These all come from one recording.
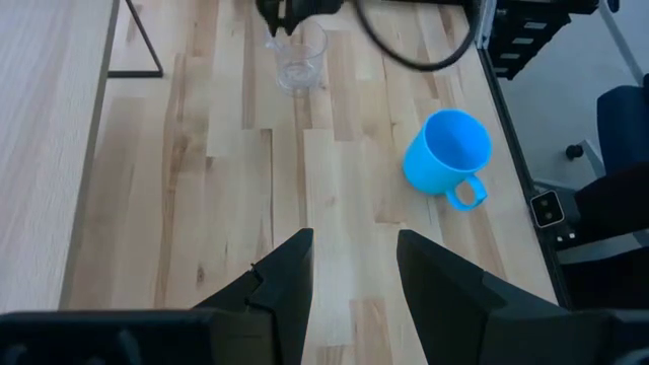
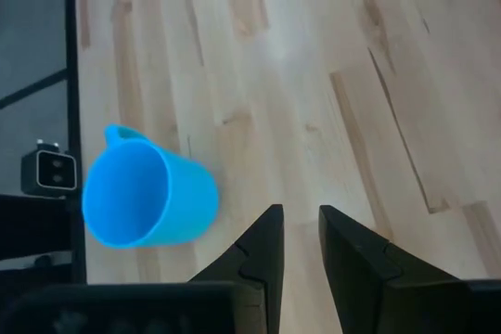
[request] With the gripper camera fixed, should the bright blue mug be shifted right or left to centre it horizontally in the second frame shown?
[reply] Right.
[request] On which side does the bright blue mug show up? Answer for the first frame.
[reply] Right.
